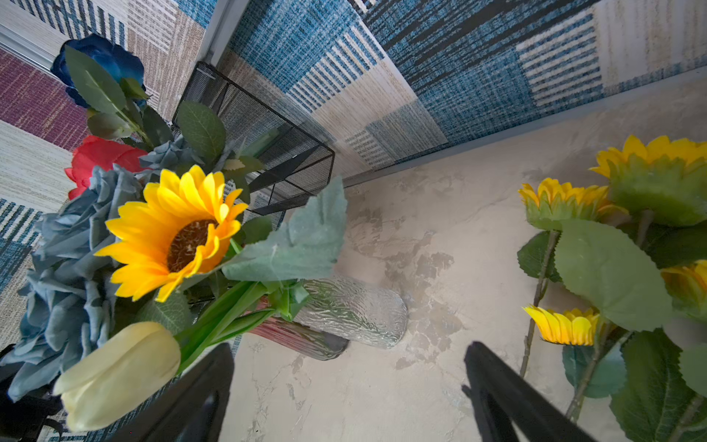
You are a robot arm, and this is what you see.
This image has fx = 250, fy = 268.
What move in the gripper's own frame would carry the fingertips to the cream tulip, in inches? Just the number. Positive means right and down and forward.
[-4.2, 0.8, 0.0]

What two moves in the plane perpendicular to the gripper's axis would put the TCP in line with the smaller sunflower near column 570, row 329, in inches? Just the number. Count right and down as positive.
[7.5, 3.5]

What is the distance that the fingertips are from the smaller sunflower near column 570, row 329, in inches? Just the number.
9.1

